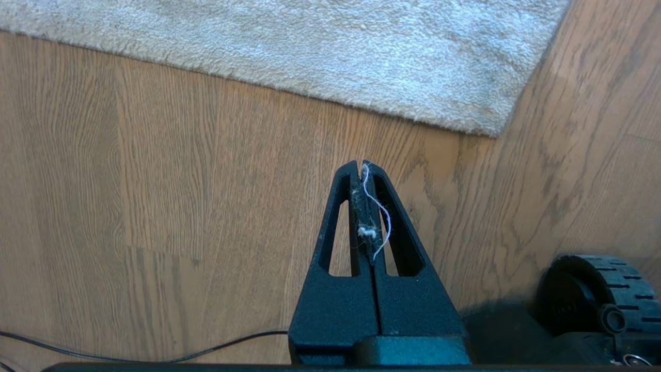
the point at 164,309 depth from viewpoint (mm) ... 575
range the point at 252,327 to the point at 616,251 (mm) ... 582
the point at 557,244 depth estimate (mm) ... 488
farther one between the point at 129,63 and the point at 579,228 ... point at 579,228
